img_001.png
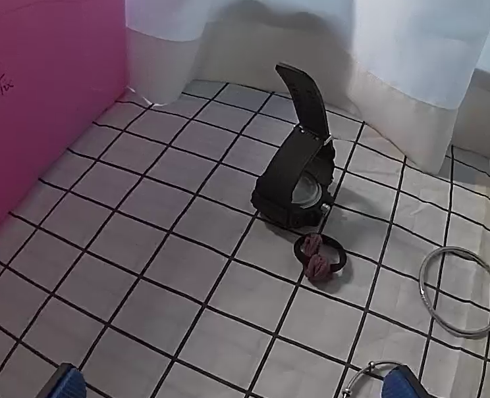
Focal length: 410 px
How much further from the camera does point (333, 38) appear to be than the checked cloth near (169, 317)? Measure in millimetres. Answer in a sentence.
From the viewpoint, point (333, 38) is farther than the checked cloth near (169, 317) by approximately 114 millimetres.
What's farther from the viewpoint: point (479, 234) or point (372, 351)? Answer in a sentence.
Of the pair point (479, 234) and point (372, 351), the one farther out is point (479, 234).
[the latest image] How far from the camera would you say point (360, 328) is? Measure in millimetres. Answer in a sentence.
From the lens, point (360, 328) is about 233 millimetres away.
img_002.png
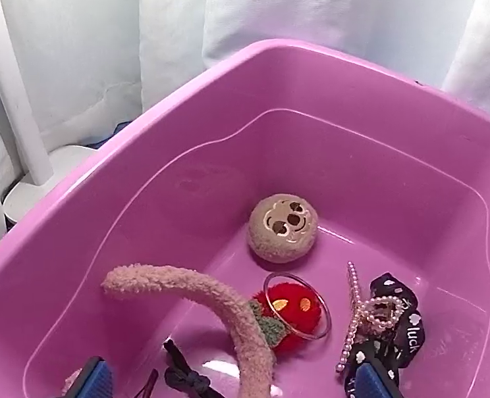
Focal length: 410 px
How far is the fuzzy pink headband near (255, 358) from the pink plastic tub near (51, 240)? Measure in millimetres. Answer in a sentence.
Taking depth into account, the fuzzy pink headband near (255, 358) and the pink plastic tub near (51, 240) are 181 millimetres apart.
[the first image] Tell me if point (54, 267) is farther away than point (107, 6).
no
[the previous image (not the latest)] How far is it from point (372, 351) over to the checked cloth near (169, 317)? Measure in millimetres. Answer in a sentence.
The checked cloth near (169, 317) lies at a distance from point (372, 351) of about 125 millimetres.
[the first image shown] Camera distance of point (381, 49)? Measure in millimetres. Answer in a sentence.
Along the camera's viewing axis, point (381, 49) is 291 millimetres out.
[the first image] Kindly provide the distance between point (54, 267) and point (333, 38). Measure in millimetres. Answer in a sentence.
The estimated distance from point (333, 38) to point (54, 267) is 301 millimetres.
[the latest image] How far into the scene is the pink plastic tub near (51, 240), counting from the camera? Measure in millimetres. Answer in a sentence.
From the lens, the pink plastic tub near (51, 240) is about 195 millimetres away.
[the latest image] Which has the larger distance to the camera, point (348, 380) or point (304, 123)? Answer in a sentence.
From the camera's viewpoint, the farther of point (348, 380) and point (304, 123) is point (304, 123).
